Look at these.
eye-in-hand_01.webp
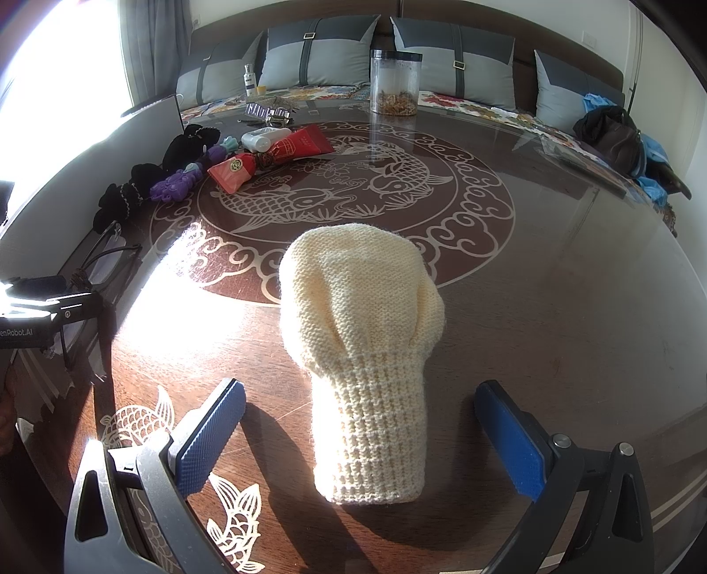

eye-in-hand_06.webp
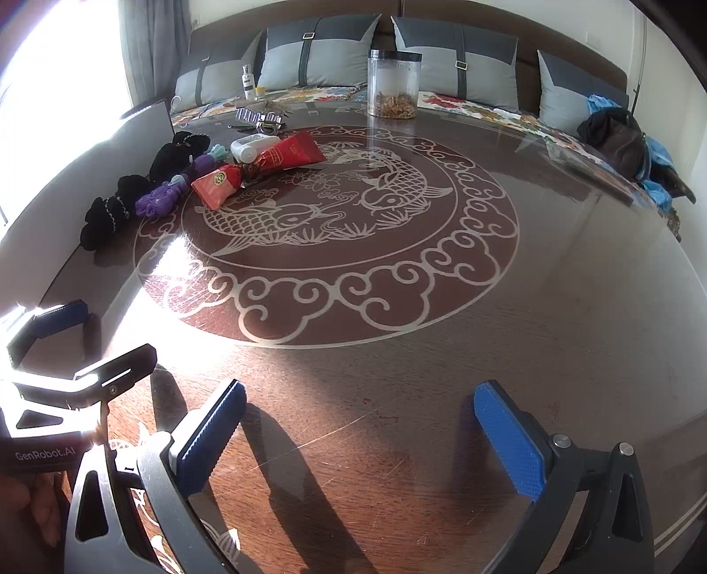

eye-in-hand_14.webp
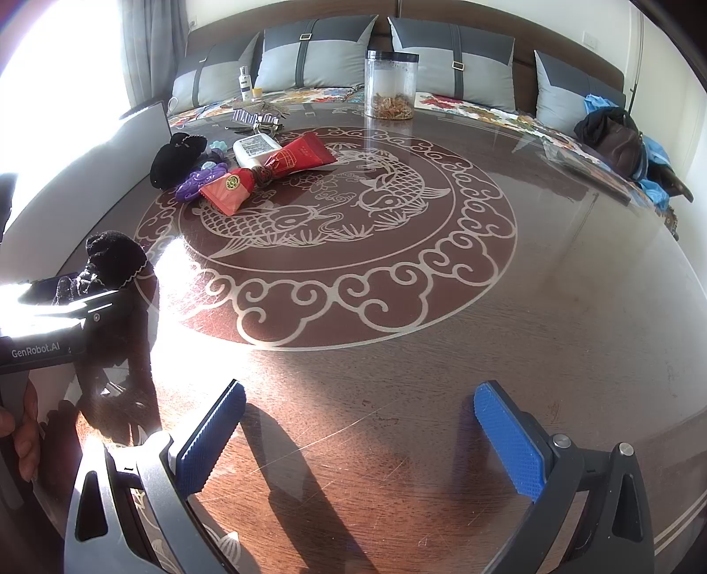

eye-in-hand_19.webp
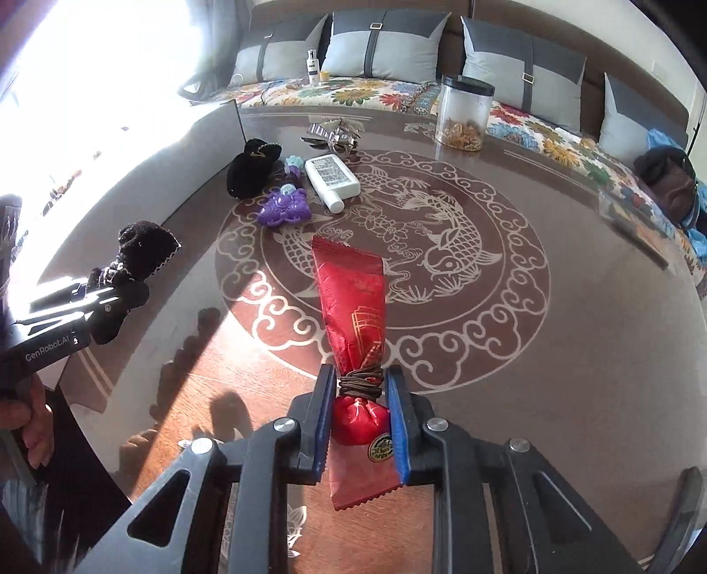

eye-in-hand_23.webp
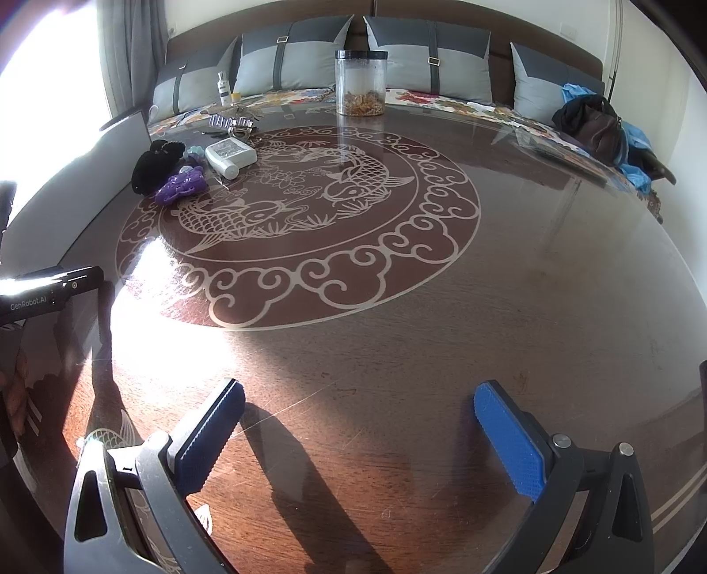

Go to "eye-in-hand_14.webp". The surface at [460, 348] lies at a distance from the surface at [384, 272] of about 6 cm.
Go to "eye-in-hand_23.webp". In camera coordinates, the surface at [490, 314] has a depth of 14 cm.
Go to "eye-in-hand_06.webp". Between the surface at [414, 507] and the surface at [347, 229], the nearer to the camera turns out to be the surface at [414, 507].
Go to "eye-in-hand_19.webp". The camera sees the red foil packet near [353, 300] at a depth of 13 cm.
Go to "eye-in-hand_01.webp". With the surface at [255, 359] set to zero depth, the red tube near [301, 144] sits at 11 cm.
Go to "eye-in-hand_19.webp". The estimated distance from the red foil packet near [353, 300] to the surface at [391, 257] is 13 cm.
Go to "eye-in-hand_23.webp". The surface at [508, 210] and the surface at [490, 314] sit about 12 cm from each other.
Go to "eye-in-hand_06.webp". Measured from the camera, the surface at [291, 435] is 10 cm away.
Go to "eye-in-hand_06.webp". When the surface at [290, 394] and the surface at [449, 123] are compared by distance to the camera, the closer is the surface at [290, 394].
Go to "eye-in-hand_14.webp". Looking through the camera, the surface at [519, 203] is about 21 cm away.
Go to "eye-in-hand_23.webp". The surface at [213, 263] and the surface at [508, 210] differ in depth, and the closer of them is the surface at [213, 263].
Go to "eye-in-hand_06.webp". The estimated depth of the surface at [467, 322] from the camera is 13 cm.
